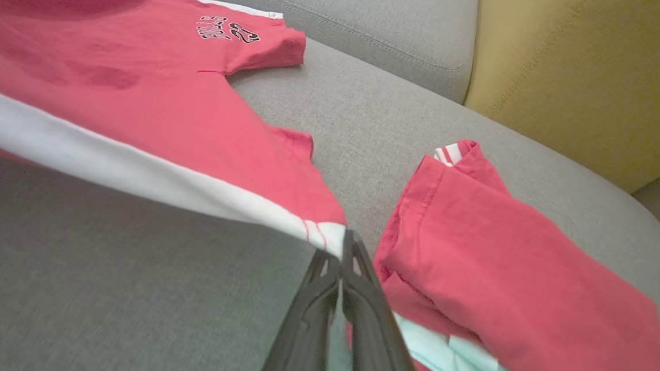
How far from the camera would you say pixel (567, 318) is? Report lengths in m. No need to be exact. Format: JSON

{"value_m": 0.15}

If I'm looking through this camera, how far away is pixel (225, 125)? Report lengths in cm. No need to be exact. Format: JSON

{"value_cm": 19}

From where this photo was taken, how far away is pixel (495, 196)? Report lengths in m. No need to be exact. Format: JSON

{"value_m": 0.19}

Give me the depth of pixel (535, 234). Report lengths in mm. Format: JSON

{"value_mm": 180}

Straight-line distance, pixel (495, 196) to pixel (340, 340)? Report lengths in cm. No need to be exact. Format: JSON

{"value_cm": 14}

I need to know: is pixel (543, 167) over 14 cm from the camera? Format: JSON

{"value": true}

